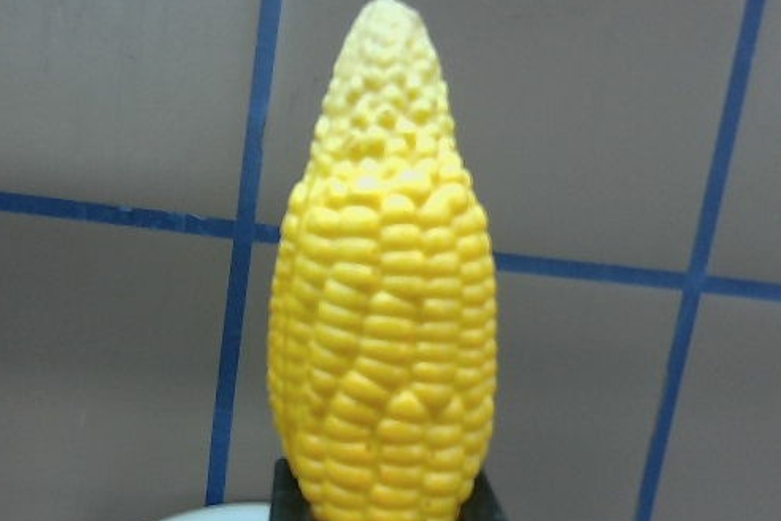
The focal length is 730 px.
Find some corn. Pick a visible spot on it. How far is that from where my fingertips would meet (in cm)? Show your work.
Where the fingertips would meet: at (375, 503), depth: about 16.0 cm
Corn: at (383, 367), depth: about 12.3 cm
Ahead = object depth - fingertip depth = 12.3 - 16.0 = -3.7 cm
Right of the fingertips: about -0.1 cm
Down from the fingertips: about -3.6 cm
Total distance = sqrt(ahead^2 + right^2 + down^2) = sqrt((-3.7)^2 + (-0.1)^2 + (-3.6)^2) = 5.2 cm
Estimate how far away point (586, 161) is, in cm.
38.3
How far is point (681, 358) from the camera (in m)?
0.406
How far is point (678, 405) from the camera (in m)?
0.411
